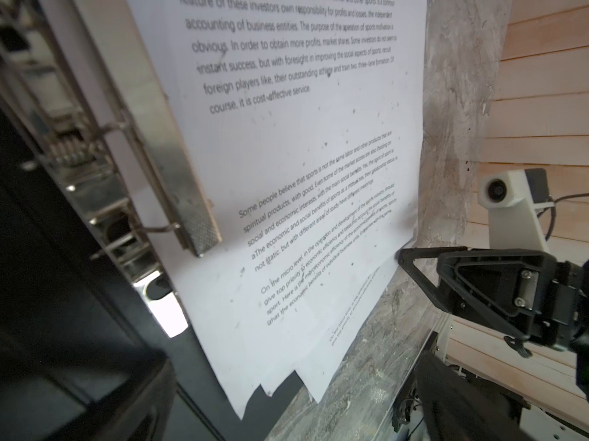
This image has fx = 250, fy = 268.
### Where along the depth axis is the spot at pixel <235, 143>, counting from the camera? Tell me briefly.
Its depth is about 10 cm.

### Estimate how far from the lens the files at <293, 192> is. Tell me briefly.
Roughly 13 cm.

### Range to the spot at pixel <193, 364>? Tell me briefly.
Depth: 10 cm.

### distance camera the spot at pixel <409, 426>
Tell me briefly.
Close to 52 cm.

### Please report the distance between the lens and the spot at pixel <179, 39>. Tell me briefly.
I'd say 8 cm.

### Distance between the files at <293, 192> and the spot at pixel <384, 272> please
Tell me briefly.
~16 cm

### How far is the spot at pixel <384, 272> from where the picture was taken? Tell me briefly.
Looks like 24 cm.

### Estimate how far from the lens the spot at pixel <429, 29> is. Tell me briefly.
Somewhere near 21 cm.

